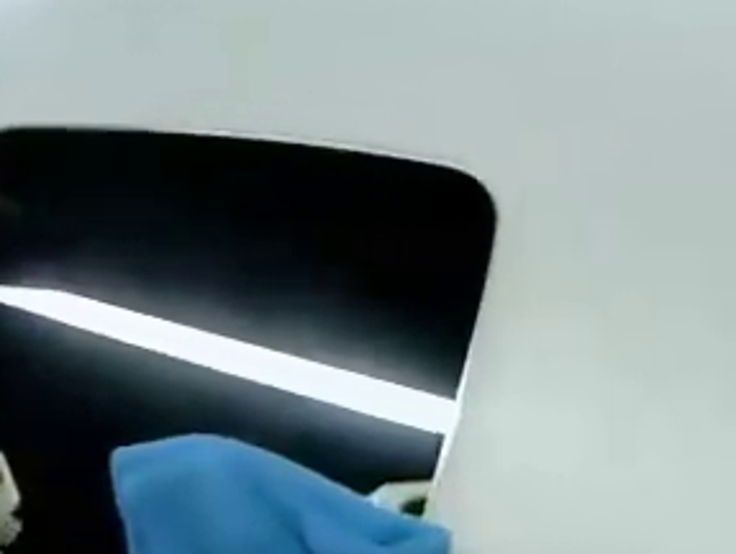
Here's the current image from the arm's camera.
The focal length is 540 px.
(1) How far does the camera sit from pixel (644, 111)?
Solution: I'd estimate 17.6 cm.
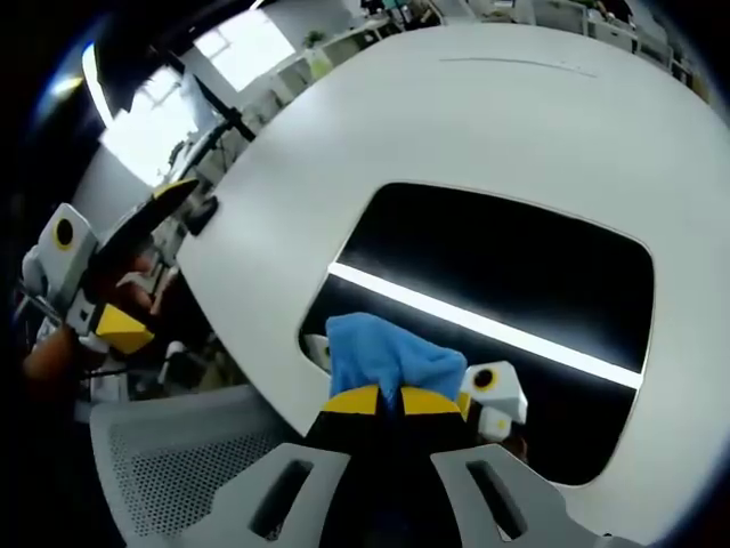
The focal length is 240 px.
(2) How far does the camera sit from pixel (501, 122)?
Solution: I'd estimate 18.3 cm.
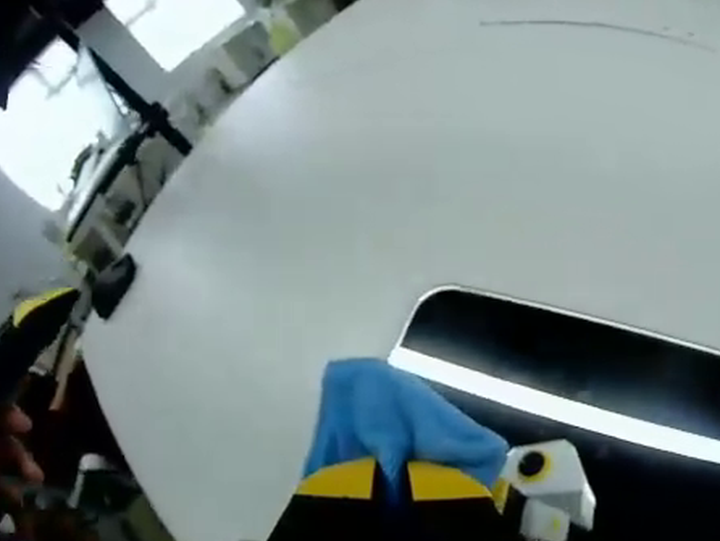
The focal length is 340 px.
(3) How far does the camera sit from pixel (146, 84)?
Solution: I'd estimate 313.7 cm.
